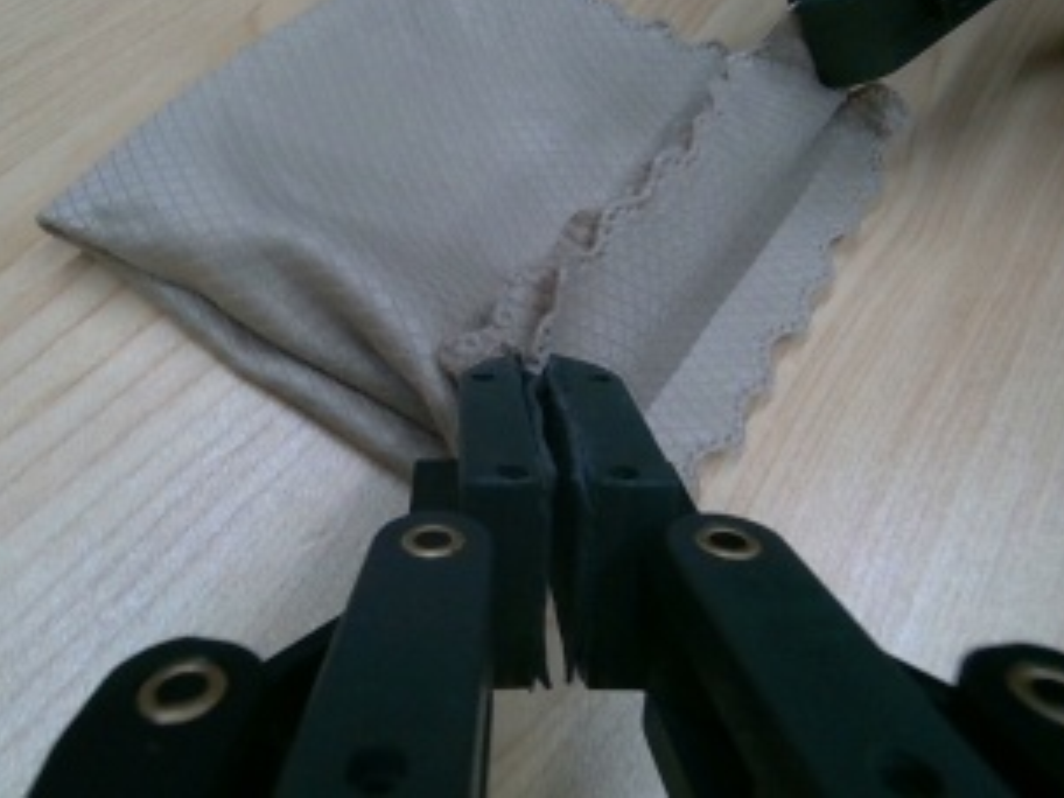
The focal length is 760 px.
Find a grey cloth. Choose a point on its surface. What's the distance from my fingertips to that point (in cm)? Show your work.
Where the fingertips would meet: at (526, 392), depth ~ 11.2 cm
Grey cloth: at (477, 176), depth ~ 13.9 cm
Forward = object depth - fingertip depth = 13.9 - 11.2 = 2.7 cm
Right of the fingertips ~ -0.6 cm
Down from the fingertips ~ -3.9 cm
Straight-line distance = sqrt(forward**2 + right**2 + down**2) = sqrt(2.7**2 + (-0.6)**2 + (-3.9)**2) = 4.8 cm
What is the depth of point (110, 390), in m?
0.127
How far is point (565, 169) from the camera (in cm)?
14.5
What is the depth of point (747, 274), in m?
0.135
